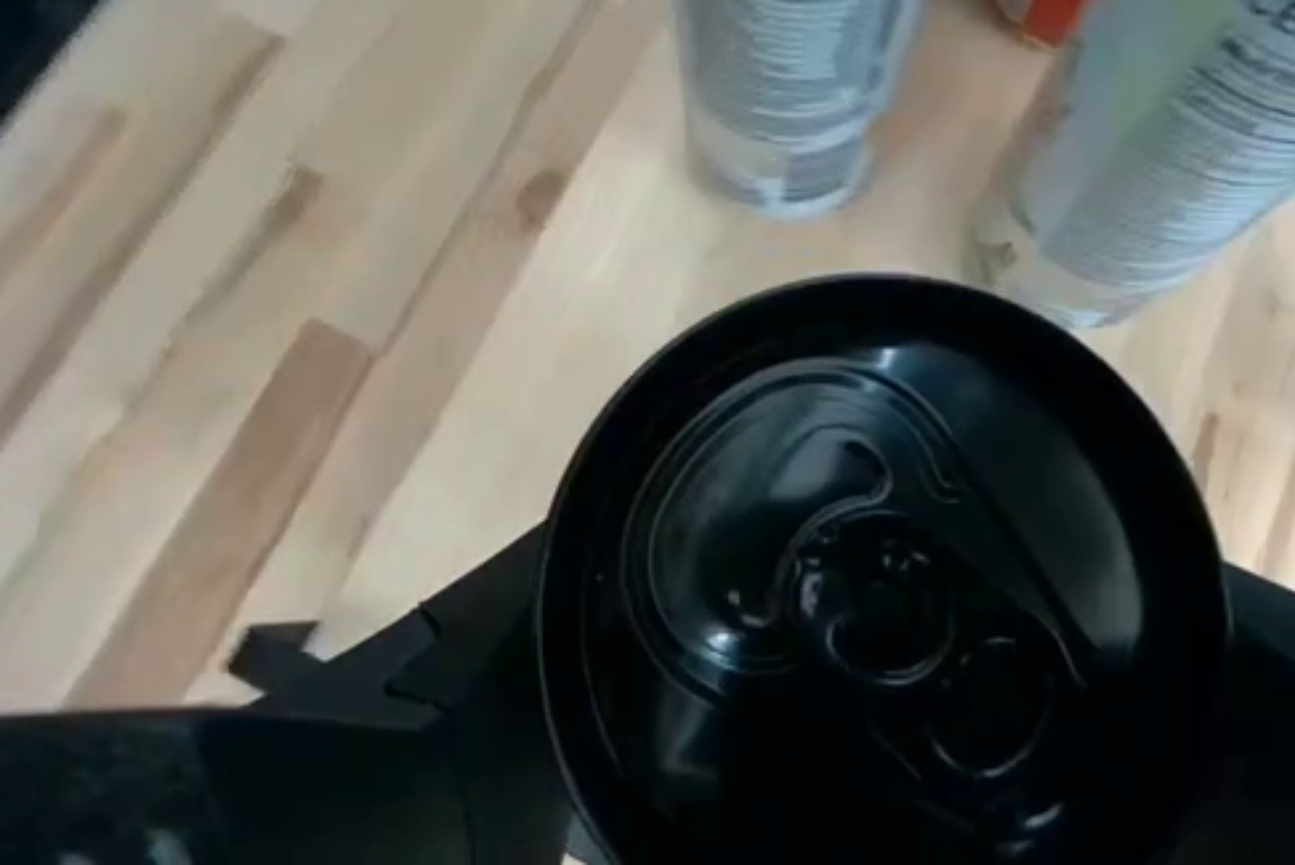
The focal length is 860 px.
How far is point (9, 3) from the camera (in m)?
0.411
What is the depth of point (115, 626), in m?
0.364
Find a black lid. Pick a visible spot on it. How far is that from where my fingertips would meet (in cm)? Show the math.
Where the fingertips would meet: at (861, 532), depth: about 10.9 cm
Black lid: at (881, 610), depth: about 6.8 cm
Forward = object depth - fingertip depth = 6.8 - 10.9 = -4.1 cm
Right of the fingertips: about -0.2 cm
Down from the fingertips: about -0.1 cm
Total distance = sqrt(forward^2 + right^2 + down^2) = sqrt((-4.1)^2 + (-0.2)^2 + (-0.1)^2) = 4.1 cm
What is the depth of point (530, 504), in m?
0.237
